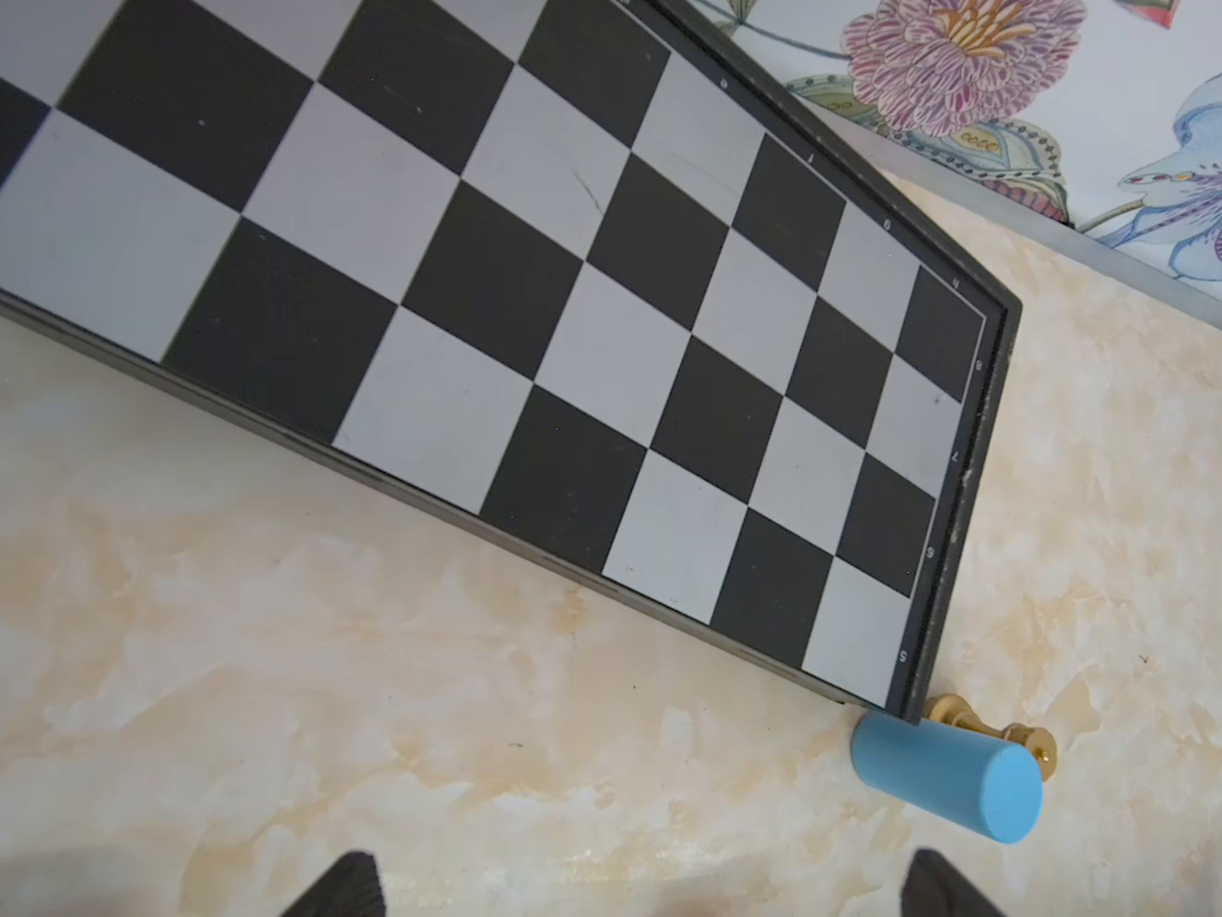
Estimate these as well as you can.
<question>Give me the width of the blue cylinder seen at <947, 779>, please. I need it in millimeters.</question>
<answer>~30 mm</answer>
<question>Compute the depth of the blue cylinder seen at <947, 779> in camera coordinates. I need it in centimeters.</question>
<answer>~21 cm</answer>
